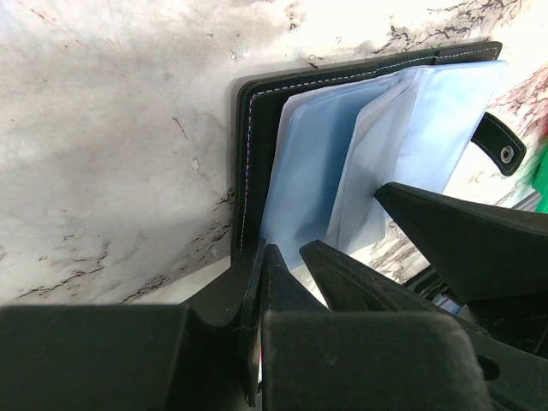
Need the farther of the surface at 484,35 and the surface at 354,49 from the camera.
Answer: the surface at 484,35
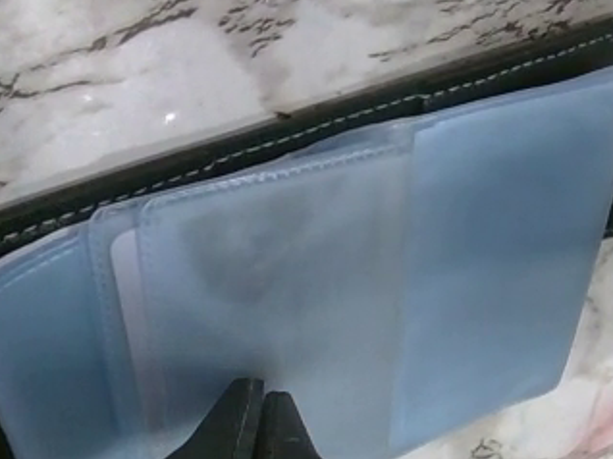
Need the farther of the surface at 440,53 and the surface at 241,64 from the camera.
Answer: the surface at 440,53
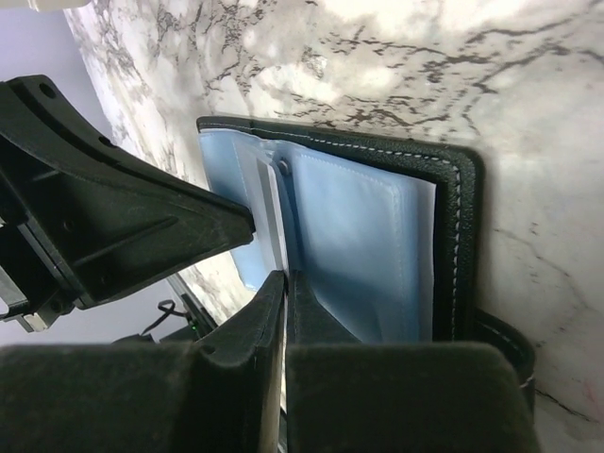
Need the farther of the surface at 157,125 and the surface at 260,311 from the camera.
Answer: the surface at 157,125
